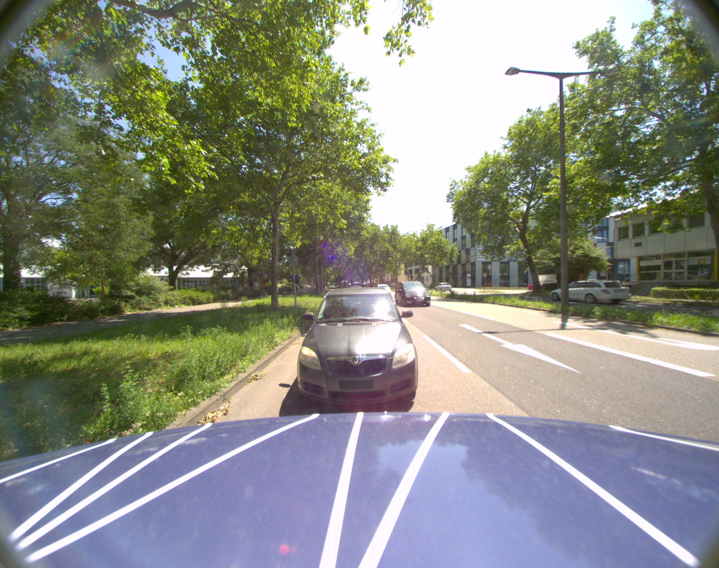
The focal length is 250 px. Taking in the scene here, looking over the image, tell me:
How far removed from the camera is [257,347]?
5.17 meters

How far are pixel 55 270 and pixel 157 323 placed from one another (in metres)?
13.0

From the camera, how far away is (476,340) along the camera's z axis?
7.37 metres

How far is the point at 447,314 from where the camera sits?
1297 cm

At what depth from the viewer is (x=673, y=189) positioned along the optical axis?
14207 millimetres

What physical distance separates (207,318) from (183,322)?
1.64 m

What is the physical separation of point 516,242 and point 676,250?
12.8 metres

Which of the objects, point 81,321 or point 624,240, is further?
point 624,240

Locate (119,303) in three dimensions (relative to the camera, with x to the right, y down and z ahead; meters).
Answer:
(-13.87, 0.94, 14.50)

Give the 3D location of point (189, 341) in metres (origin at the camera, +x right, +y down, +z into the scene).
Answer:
(-4.47, 1.44, 6.60)

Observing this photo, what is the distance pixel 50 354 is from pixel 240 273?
34.1m

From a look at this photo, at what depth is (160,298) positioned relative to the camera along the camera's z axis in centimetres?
1533

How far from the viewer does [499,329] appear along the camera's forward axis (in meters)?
8.59

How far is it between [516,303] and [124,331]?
18.4m

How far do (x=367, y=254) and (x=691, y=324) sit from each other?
55.9m

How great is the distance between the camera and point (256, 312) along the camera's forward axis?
1283 centimetres

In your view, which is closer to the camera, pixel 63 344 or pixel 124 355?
pixel 124 355

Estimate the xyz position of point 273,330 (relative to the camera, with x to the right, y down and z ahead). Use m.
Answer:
(-2.56, 1.30, 7.45)

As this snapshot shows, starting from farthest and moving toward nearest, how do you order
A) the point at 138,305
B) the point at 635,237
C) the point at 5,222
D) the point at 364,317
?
the point at 635,237, the point at 138,305, the point at 5,222, the point at 364,317

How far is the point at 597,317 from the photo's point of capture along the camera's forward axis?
31.2 feet

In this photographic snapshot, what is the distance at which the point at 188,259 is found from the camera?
27636mm

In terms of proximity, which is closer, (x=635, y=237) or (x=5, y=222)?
(x=5, y=222)

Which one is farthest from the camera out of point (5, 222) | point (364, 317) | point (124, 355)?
point (5, 222)
